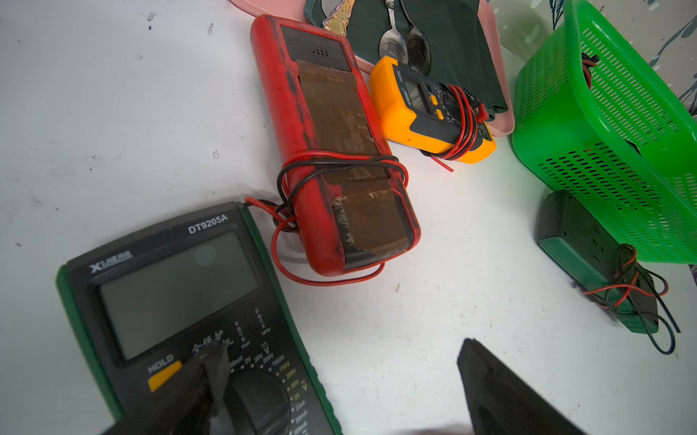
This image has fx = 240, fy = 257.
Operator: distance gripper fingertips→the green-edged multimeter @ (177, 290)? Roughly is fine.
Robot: 89 millimetres
